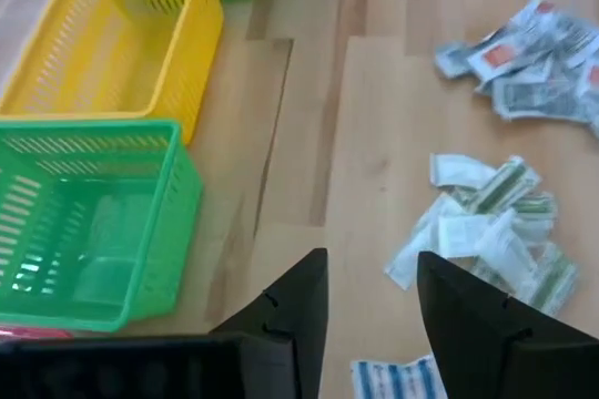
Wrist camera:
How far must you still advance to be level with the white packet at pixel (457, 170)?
~11.9 cm.
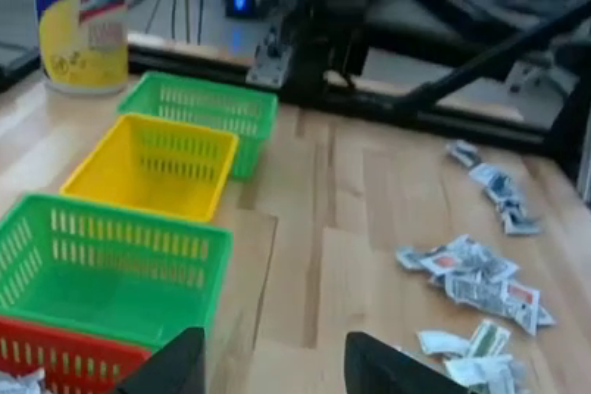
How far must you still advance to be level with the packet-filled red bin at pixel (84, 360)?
~12.5 cm.
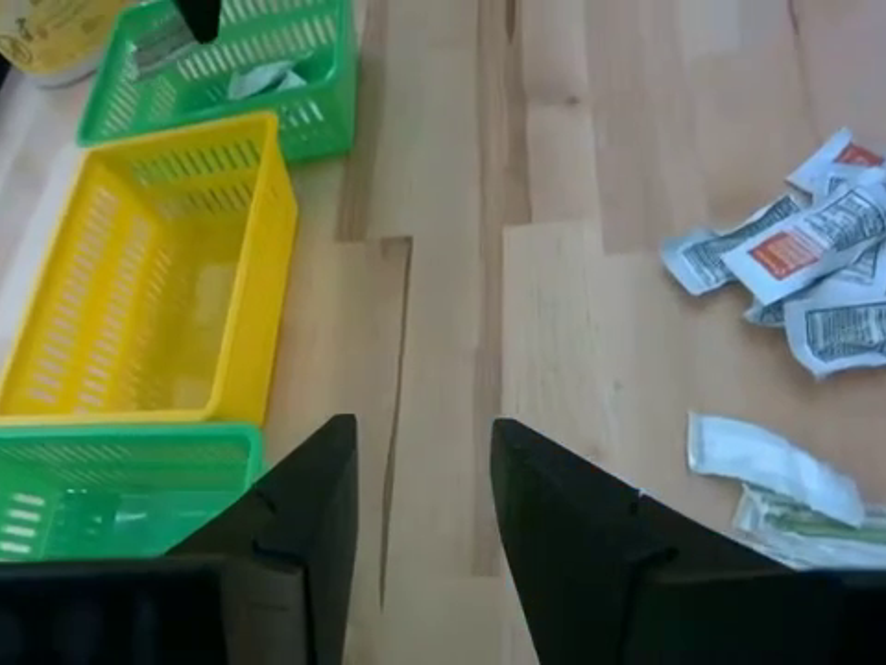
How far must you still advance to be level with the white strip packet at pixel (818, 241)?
~12.2 cm.
